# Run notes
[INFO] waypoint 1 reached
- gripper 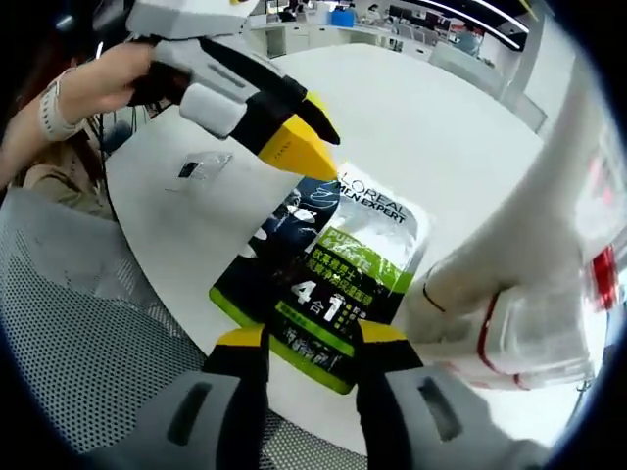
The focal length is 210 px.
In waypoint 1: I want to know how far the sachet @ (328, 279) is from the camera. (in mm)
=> 135mm.
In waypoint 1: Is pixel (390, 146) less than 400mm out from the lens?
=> Yep.
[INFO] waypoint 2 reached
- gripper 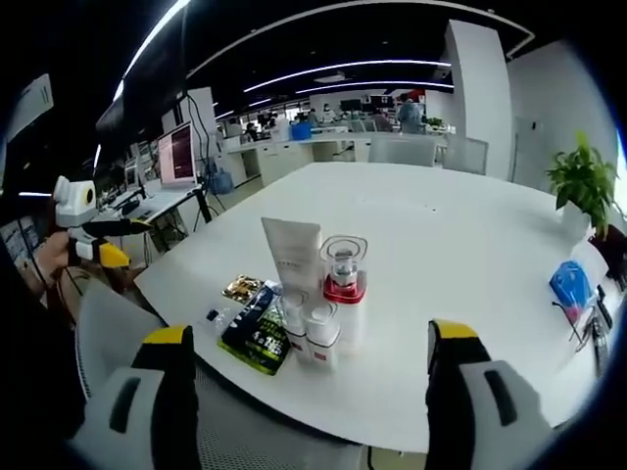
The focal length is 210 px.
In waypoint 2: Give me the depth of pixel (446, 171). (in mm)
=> 862mm.
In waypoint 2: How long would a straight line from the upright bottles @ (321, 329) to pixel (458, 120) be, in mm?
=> 2926mm.
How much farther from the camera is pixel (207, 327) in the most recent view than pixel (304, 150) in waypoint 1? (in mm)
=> 199mm.
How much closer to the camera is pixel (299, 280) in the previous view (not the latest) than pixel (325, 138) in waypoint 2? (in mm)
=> 2421mm.
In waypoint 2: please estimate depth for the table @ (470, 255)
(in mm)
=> 349mm.
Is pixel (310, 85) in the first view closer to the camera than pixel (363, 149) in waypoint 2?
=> Yep.
